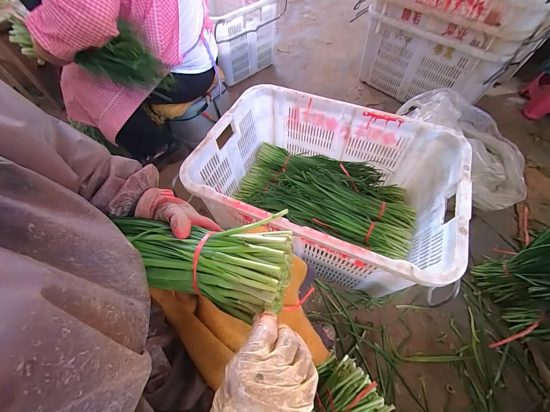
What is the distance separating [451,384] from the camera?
67.4cm

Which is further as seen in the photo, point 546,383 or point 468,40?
point 468,40

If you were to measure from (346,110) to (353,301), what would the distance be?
24.54 inches

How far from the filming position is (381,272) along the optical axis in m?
0.57

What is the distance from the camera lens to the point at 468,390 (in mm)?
667

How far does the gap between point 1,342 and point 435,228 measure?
73.1cm

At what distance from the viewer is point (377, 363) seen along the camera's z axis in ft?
2.31

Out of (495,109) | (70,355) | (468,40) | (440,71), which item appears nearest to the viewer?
(70,355)

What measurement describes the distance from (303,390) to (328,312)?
0.62m

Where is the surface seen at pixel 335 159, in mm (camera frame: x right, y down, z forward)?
(235, -180, 931)

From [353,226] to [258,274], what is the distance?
526 millimetres

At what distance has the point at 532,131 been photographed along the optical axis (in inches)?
48.69

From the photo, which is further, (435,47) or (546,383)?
(435,47)

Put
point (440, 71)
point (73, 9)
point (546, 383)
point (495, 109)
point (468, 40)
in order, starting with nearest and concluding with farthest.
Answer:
point (73, 9)
point (546, 383)
point (468, 40)
point (440, 71)
point (495, 109)

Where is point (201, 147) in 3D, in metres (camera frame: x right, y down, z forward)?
(-0.210, -0.168, 0.686)

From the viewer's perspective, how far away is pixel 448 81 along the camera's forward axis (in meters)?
1.11

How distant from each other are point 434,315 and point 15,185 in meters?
0.99

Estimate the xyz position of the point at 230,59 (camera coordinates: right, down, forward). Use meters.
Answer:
(-0.261, -0.867, 1.417)

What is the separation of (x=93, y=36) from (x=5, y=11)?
1.29 m

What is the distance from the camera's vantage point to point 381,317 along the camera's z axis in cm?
76.6

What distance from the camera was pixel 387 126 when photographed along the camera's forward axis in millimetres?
749

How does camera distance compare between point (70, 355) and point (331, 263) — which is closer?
point (70, 355)

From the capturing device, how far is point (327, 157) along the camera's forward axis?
37.21 inches
